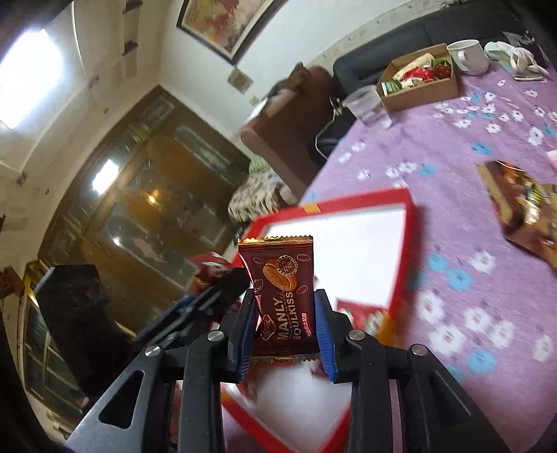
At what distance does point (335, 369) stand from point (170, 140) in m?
3.389

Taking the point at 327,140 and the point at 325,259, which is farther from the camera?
the point at 327,140

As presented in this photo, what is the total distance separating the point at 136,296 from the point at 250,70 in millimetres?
3207

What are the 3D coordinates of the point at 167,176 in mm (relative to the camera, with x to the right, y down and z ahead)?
(-1661, -909, 2630)

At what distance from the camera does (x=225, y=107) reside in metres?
2.478

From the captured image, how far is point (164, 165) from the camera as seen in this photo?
258.8 cm

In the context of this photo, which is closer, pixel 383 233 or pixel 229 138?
pixel 383 233

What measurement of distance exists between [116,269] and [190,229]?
1.273 metres

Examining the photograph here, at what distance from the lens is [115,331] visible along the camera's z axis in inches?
4.70

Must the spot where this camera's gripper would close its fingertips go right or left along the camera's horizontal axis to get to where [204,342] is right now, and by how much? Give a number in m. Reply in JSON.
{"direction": "left", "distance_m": 0.032}

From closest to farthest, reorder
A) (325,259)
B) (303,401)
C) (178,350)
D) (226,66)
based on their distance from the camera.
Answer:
1. (178,350)
2. (303,401)
3. (325,259)
4. (226,66)

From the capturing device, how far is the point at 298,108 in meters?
1.231

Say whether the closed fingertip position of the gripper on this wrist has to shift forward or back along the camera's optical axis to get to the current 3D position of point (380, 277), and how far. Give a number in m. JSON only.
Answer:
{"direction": "forward", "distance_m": 0.044}

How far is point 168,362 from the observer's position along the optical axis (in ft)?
0.211

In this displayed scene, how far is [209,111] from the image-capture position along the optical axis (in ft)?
8.854

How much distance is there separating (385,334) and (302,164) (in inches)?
52.06

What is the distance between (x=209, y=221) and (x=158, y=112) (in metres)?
1.933

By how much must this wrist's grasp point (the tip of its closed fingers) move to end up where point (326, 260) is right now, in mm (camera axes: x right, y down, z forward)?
(45, -14, 104)

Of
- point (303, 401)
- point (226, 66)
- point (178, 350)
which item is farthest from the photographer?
point (226, 66)

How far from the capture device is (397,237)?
0.601ft

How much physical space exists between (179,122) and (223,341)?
137.53 inches

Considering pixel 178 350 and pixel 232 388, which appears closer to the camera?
pixel 178 350

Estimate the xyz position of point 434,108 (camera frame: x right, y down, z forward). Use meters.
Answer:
(0.248, -0.217, 0.237)

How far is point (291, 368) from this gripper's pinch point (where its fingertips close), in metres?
0.099

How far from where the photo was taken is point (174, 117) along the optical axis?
8.395 feet

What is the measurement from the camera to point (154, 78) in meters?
2.195

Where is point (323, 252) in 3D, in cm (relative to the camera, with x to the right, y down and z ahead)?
(4.5, 1.4, 24.5)
